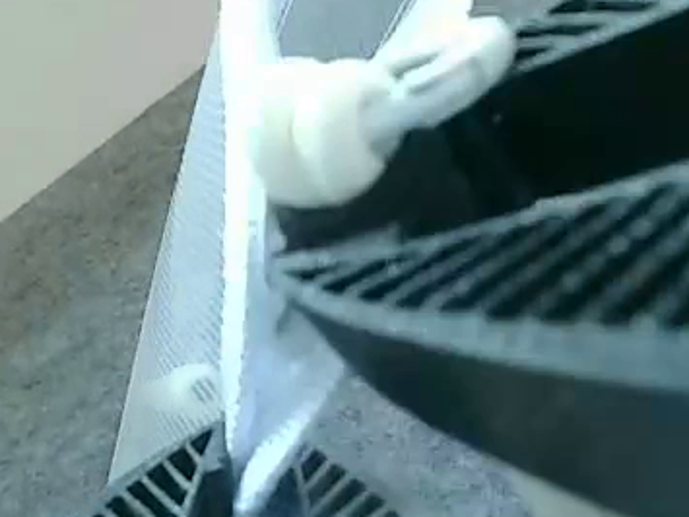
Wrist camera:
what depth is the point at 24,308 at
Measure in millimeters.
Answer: The point at 24,308 sits about 407 mm away.
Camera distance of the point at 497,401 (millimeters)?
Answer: About 67 mm.
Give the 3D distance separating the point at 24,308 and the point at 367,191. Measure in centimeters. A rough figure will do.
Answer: approx 35 cm
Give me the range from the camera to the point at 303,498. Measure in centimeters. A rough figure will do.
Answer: Somewhere near 11 cm.
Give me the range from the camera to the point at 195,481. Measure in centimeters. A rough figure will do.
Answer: I'd estimate 11 cm.
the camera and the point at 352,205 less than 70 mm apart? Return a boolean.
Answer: False
